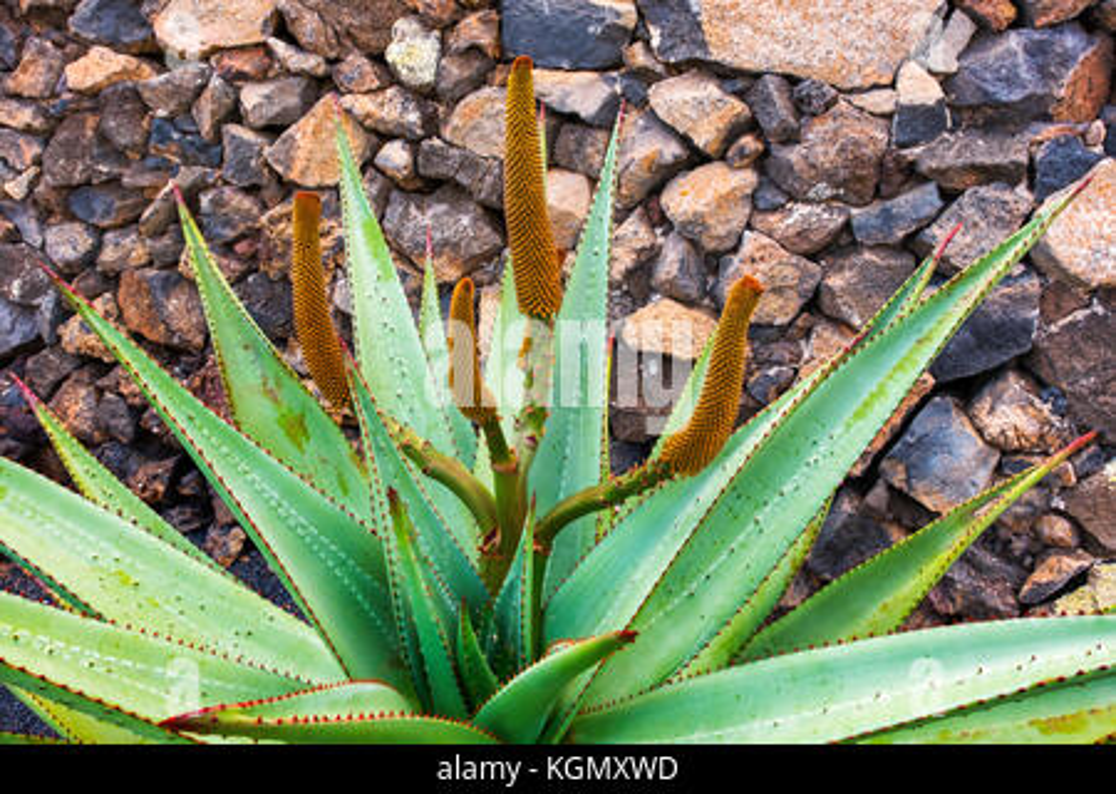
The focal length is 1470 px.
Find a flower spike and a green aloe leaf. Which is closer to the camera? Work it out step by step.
Flower spike: pixel (529, 202), depth ≈ 125.3 cm
Green aloe leaf: pixel (755, 492), depth ≈ 144.3 cm
Depths: 125.3 < 144.3
Closer: flower spike
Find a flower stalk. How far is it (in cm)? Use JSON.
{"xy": [316, 303], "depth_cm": 131.4}
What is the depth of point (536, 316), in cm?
130.5
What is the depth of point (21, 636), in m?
1.262
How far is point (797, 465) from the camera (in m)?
1.427
